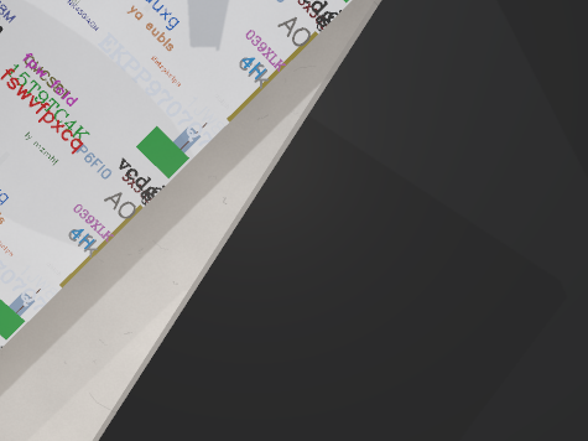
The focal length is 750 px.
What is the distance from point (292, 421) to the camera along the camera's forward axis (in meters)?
1.12

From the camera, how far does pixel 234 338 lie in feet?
3.58

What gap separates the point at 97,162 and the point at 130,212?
0.02 meters

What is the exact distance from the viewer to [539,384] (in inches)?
44.00

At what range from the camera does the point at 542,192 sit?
3.462 ft

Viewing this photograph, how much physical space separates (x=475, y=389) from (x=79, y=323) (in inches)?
37.54

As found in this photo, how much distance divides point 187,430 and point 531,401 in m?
0.52

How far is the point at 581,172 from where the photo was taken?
1051 millimetres

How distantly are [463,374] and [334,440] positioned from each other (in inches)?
8.63

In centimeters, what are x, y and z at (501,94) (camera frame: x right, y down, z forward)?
(28.6, -17.3, 102.5)

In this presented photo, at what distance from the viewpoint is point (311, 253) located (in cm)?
106.7

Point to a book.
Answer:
(77,105)

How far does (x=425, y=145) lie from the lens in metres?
1.04

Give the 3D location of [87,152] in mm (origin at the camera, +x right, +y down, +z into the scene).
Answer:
(-63, -21, 229)

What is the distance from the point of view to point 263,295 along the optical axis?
1078mm
